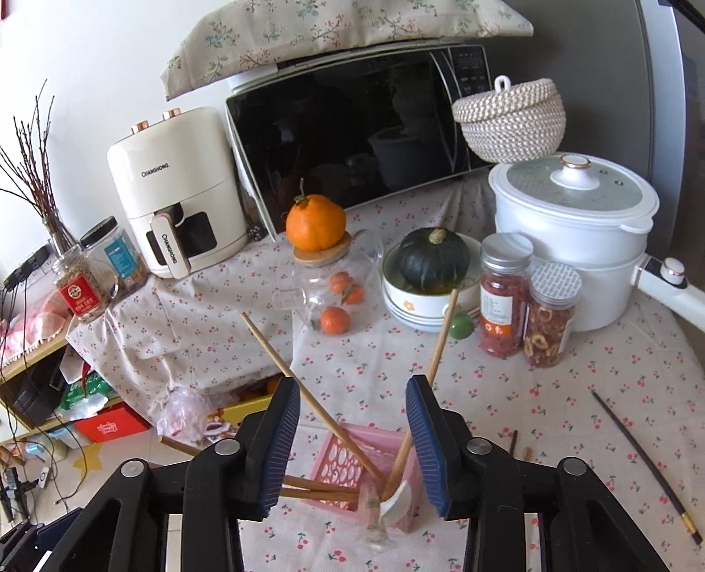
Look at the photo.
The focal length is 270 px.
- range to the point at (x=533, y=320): 320 mm
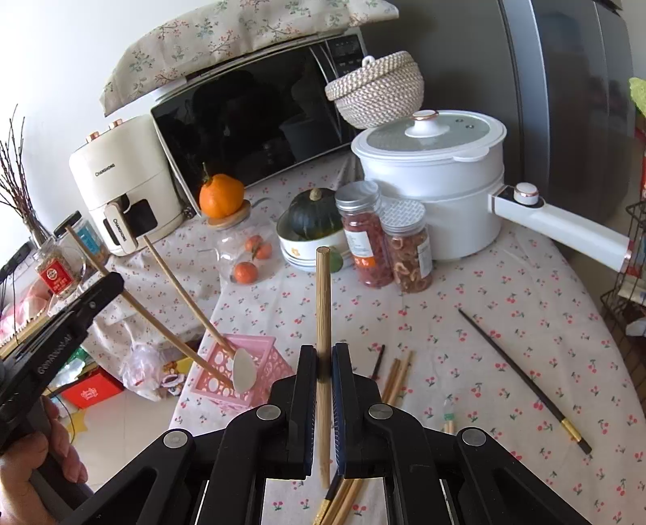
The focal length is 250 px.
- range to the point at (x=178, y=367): 698 mm
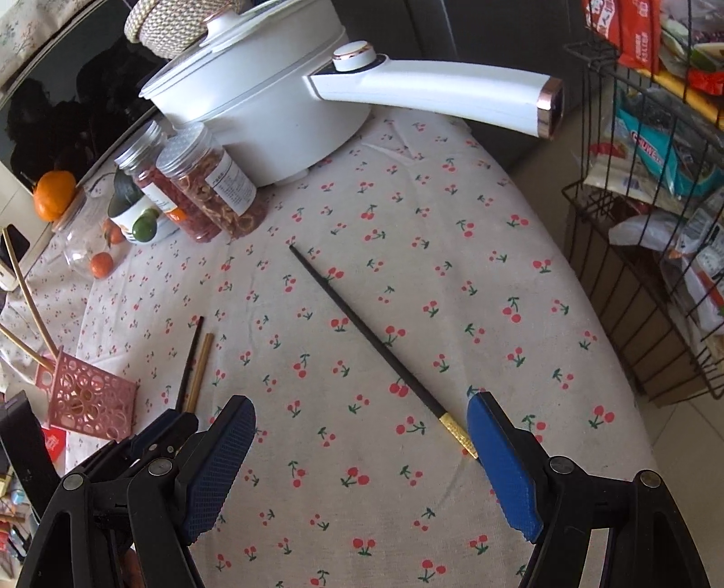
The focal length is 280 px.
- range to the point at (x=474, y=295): 217 mm
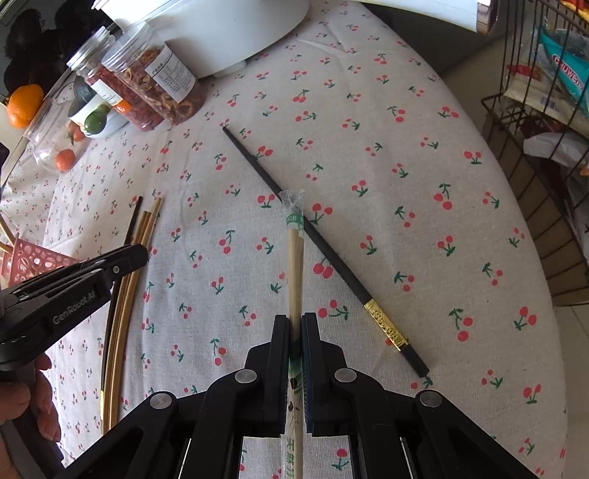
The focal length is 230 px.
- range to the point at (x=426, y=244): 146 mm
